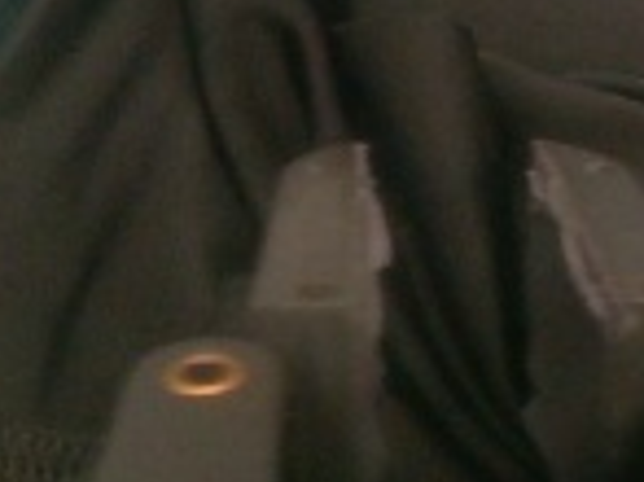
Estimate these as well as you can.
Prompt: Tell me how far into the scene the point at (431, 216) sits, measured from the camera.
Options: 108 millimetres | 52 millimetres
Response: 108 millimetres

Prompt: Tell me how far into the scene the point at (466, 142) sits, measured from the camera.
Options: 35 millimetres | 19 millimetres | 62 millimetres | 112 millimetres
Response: 112 millimetres

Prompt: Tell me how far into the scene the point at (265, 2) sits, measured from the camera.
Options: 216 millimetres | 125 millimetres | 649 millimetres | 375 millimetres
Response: 125 millimetres

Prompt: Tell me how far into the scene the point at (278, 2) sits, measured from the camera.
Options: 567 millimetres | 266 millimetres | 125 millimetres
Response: 125 millimetres

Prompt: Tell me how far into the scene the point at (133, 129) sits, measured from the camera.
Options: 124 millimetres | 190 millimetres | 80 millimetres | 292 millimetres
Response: 124 millimetres

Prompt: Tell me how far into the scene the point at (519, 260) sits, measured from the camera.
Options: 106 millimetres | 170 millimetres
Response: 106 millimetres

